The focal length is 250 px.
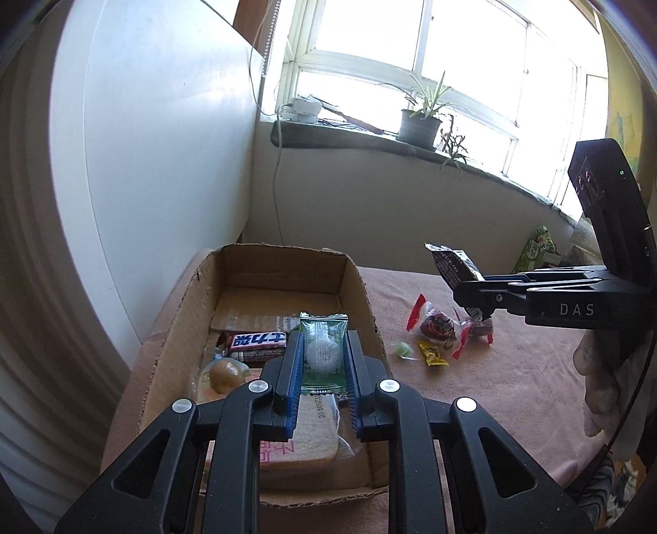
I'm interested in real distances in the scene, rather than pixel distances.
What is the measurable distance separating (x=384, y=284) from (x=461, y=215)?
0.629 meters

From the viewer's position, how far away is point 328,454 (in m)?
0.137

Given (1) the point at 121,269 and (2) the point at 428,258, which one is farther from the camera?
(2) the point at 428,258

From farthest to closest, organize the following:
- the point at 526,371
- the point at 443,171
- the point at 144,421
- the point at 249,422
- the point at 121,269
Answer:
the point at 443,171, the point at 526,371, the point at 121,269, the point at 144,421, the point at 249,422

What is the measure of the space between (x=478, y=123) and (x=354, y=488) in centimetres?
191.5

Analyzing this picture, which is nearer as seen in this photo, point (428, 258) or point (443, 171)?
point (443, 171)

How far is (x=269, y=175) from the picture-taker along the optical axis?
70.6 cm

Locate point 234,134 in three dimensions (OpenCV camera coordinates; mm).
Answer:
(-195, -302, 468)

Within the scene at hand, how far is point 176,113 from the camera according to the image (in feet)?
0.724

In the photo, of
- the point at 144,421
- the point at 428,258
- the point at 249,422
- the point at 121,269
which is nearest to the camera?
the point at 249,422

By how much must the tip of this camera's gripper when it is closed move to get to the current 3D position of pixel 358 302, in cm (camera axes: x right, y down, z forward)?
(3.7, -0.5, 13.4)

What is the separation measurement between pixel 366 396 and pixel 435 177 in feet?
2.682

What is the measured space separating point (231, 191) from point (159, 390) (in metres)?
0.495

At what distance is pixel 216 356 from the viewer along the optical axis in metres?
0.218

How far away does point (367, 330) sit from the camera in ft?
0.749

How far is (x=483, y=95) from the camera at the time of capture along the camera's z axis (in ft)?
3.725

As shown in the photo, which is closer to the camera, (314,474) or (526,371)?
(314,474)

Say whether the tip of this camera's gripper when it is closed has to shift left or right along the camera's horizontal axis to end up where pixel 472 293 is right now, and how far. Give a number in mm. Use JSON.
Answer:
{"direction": "right", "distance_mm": 103}

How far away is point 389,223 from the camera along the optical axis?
31.73 inches

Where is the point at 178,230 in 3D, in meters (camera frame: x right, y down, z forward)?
(-0.201, -0.060, 0.307)

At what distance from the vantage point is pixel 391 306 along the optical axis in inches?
13.33

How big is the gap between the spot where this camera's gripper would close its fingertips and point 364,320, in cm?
11.6

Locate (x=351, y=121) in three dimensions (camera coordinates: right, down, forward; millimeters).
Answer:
(126, -690, 1000)

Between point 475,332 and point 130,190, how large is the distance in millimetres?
436

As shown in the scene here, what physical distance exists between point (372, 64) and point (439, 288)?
4.541 feet

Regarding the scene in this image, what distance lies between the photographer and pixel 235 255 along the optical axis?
0.974 feet

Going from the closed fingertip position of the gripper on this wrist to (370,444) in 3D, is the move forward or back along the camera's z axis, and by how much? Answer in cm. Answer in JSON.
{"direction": "forward", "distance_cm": 4.2}
